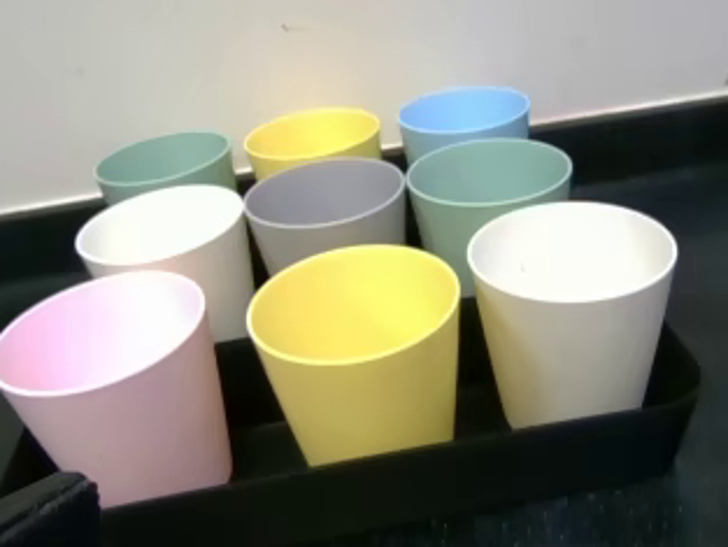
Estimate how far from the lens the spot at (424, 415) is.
Roughly 27.4 cm from the viewpoint.
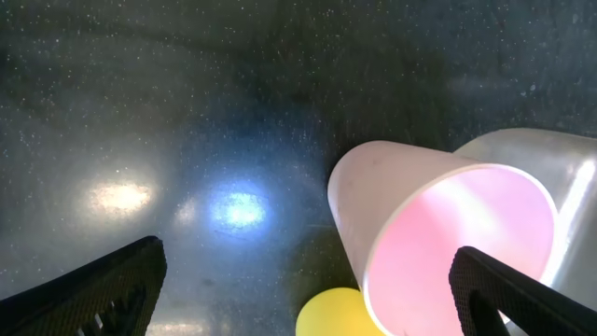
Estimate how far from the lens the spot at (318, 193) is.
Roughly 18.5 cm from the viewpoint.
